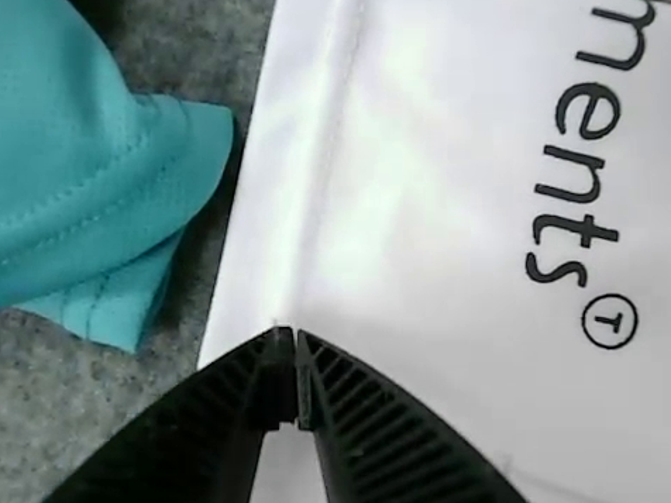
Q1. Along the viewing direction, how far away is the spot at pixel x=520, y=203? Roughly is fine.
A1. roughly 0.14 meters

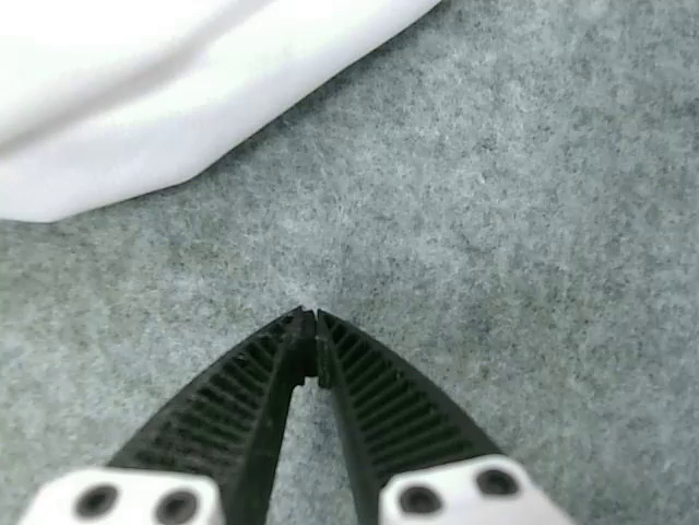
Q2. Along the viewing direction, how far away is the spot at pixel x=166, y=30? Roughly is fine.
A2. roughly 0.13 meters

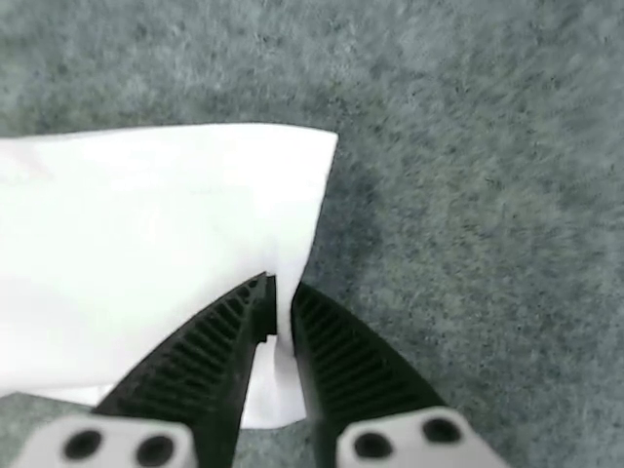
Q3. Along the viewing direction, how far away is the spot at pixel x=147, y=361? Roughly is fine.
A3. roughly 0.09 meters

